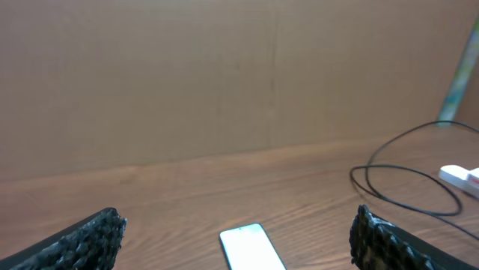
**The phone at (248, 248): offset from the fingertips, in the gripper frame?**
1.4 cm to the right, 25.0 cm down, 18.9 cm forward

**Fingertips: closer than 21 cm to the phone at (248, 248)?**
no

